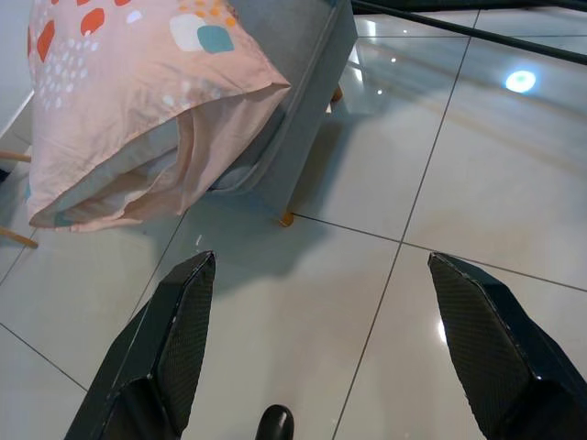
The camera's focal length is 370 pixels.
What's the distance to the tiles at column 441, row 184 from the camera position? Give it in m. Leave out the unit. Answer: 0.860
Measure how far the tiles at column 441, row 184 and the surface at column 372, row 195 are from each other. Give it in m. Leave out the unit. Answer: 0.159
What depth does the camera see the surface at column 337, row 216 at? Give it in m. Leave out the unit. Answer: 0.911
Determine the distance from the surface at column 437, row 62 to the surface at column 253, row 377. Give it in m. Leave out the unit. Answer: 0.934
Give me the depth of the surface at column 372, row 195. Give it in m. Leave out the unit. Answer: 0.904
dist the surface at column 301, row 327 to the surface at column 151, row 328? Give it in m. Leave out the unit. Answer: 0.779
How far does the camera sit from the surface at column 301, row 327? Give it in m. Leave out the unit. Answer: 0.820
